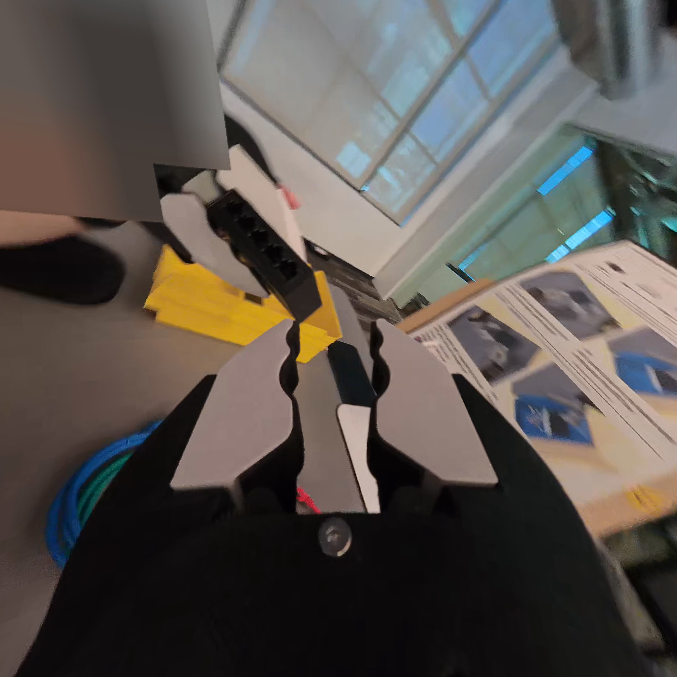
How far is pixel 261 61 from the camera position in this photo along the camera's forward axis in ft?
6.994

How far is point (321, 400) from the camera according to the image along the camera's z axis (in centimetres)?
52.9

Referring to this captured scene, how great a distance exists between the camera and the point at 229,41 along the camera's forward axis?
2009 mm

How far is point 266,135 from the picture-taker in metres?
2.406

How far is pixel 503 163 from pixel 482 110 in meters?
0.545

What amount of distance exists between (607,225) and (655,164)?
2.158 metres

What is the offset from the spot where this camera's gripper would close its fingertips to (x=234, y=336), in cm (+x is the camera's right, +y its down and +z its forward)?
(-17.0, 0.4, 32.2)

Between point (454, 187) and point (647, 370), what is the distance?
355.6cm

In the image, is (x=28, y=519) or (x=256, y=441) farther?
(x=28, y=519)

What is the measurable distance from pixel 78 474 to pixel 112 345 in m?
0.166

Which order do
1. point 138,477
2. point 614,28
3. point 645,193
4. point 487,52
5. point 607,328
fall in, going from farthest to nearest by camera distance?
point 645,193, point 487,52, point 614,28, point 607,328, point 138,477

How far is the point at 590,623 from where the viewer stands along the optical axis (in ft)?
0.143

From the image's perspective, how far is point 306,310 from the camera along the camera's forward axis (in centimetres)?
18.9

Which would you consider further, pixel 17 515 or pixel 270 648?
pixel 17 515

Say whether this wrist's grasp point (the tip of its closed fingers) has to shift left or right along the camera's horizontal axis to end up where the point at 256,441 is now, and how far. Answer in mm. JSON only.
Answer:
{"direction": "left", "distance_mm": 19}

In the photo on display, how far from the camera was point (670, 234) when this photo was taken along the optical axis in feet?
12.581

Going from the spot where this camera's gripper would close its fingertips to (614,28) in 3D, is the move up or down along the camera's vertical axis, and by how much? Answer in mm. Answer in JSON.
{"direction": "up", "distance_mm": 2164}

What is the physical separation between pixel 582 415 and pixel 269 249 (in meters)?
0.378

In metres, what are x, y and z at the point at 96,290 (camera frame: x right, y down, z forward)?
(-0.317, -0.063, 0.372)

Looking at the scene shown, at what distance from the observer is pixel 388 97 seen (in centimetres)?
251.7

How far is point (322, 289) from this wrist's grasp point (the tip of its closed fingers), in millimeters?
481

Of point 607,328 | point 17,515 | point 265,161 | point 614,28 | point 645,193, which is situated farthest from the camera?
point 645,193

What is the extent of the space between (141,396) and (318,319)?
1.081ft

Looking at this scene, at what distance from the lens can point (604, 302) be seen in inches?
15.10

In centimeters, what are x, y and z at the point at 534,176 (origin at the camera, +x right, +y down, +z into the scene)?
(205.9, -170.4, 298.0)

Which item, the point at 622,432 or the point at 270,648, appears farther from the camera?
the point at 622,432

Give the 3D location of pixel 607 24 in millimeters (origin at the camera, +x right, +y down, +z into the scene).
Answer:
(1876, -2196, 1984)
